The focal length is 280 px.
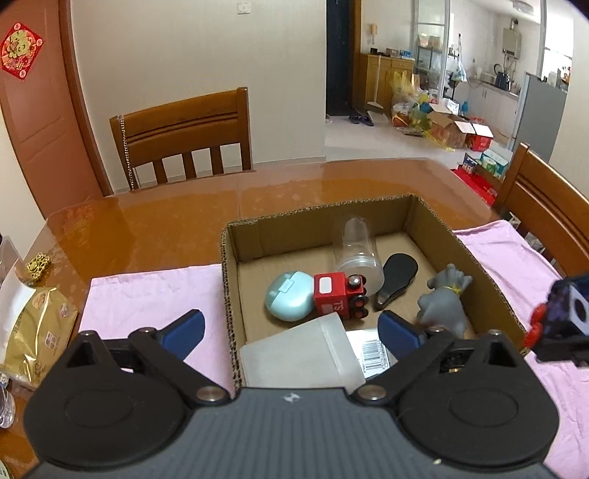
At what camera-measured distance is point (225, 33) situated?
1.346 meters

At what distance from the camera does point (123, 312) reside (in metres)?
0.292

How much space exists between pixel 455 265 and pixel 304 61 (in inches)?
73.23

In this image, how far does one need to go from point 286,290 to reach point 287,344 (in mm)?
83

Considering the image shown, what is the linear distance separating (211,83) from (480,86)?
4198 millimetres

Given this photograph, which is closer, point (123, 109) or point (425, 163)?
point (425, 163)

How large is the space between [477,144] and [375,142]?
135.7 cm

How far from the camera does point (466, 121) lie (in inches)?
99.60

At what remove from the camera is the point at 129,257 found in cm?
36.4

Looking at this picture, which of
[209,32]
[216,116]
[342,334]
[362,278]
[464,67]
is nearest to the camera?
[342,334]

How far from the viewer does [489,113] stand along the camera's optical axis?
10.093 feet

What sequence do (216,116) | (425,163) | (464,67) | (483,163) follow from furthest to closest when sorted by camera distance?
(464,67) → (483,163) → (216,116) → (425,163)

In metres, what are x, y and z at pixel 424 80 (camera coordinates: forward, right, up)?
(3.118, 1.947, 2.446)

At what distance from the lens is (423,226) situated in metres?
0.329

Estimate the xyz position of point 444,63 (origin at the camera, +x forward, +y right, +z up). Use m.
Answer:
(2.685, 2.091, 2.528)

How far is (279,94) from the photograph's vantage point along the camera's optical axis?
173.4cm

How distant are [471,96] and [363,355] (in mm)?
4980

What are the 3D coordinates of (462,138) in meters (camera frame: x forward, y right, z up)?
(2.507, 1.952, 1.249)

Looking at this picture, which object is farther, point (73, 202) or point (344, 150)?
point (344, 150)

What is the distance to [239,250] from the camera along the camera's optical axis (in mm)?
325

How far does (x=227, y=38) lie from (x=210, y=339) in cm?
186.9

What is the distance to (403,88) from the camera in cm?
294.4

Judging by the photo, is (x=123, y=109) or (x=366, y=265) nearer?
(x=366, y=265)
